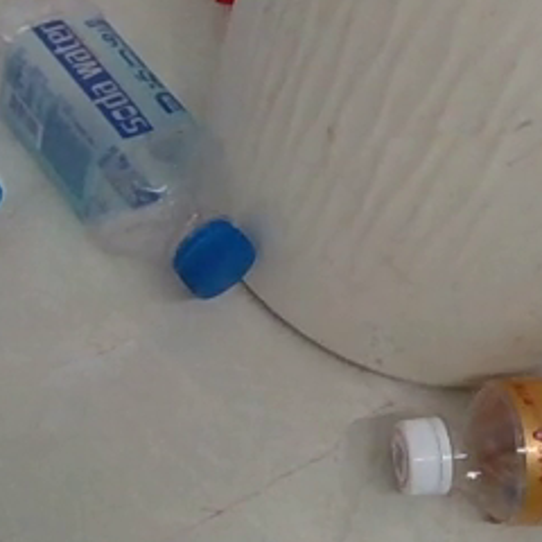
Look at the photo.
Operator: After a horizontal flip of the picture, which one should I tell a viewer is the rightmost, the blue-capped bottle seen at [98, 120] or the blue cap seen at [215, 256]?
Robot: the blue-capped bottle
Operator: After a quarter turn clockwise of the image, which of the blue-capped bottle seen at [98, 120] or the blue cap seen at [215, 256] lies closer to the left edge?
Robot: the blue cap
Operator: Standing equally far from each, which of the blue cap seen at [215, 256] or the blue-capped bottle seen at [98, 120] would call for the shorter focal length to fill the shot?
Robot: the blue-capped bottle
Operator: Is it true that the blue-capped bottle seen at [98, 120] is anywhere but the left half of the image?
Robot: no
